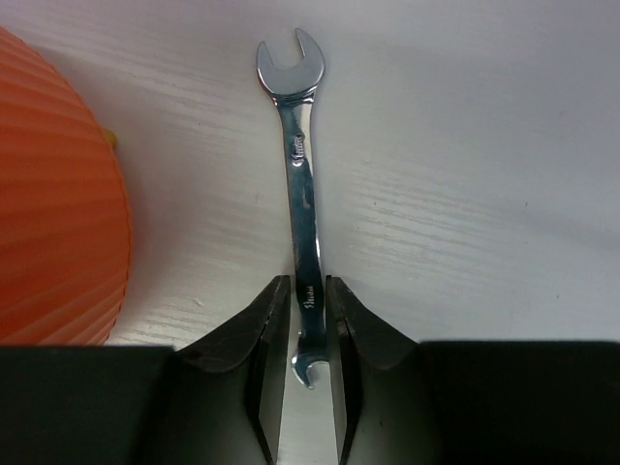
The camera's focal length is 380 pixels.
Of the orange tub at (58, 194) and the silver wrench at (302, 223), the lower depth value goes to the orange tub.
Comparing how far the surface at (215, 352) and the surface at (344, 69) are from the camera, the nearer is the surface at (215, 352).
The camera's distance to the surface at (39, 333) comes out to 3 in.
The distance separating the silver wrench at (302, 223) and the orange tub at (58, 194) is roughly 3 in.
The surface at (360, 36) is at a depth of 5 in.
